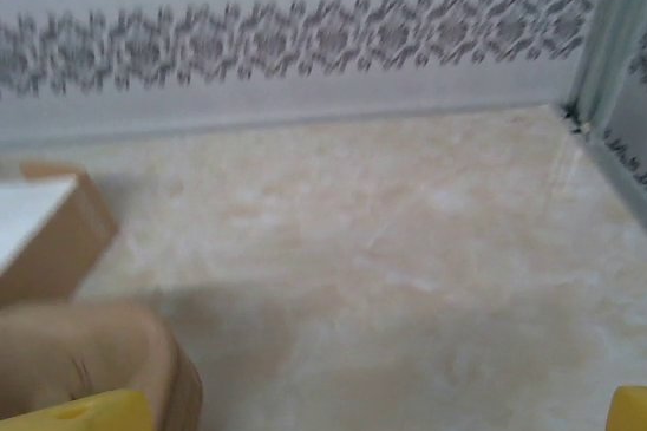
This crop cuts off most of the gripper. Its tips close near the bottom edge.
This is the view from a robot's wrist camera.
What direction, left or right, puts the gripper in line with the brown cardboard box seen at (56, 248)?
left

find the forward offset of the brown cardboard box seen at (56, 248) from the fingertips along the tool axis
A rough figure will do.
199 mm

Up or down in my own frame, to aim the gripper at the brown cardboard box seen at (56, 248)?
down

